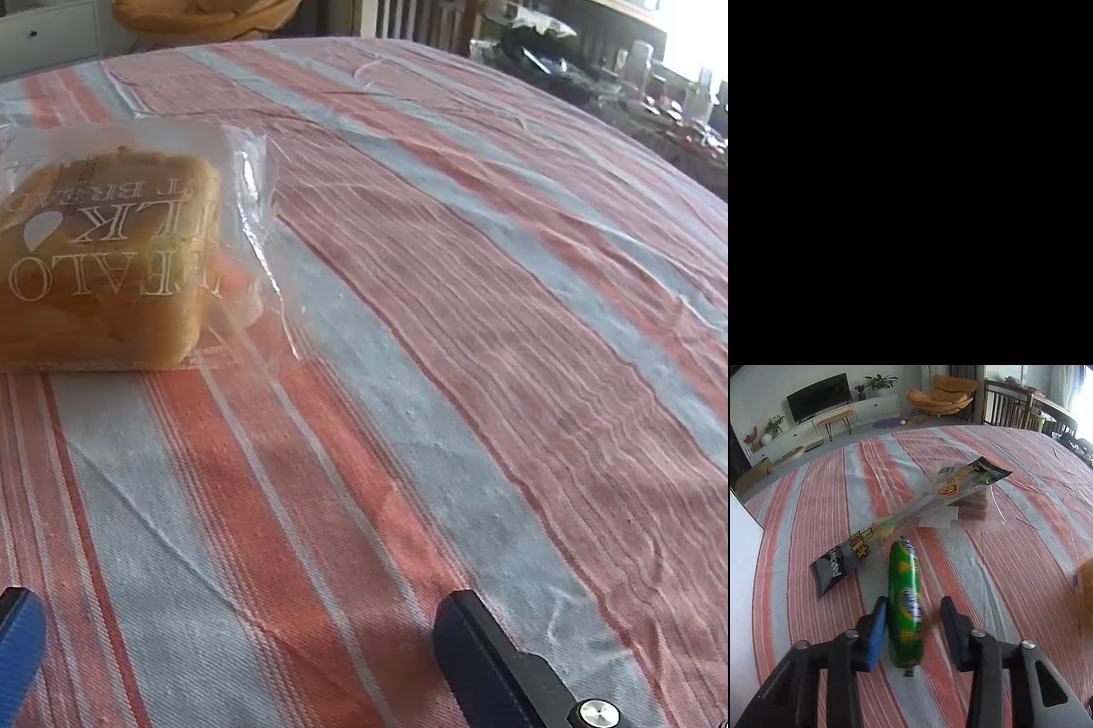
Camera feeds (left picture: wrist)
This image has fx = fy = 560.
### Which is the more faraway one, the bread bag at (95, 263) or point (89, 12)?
point (89, 12)

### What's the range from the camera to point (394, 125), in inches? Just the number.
14.0

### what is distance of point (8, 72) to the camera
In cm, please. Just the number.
194.5

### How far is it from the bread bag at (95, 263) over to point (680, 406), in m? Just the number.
0.201

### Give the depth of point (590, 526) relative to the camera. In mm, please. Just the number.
143

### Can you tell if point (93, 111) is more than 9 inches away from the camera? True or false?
True.

